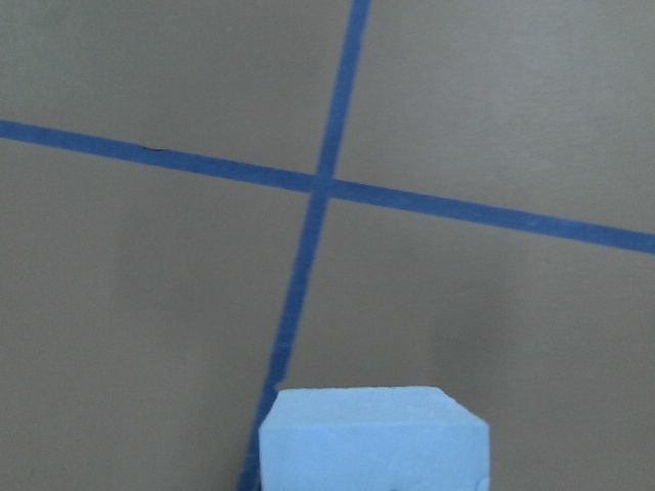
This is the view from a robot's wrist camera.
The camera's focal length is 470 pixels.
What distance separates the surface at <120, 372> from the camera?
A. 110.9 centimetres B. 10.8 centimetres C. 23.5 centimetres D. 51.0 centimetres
C. 23.5 centimetres
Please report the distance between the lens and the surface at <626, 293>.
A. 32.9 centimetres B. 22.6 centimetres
B. 22.6 centimetres
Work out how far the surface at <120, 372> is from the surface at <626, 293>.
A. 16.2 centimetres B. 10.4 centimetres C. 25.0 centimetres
C. 25.0 centimetres
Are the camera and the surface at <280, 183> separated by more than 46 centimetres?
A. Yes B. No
B. No
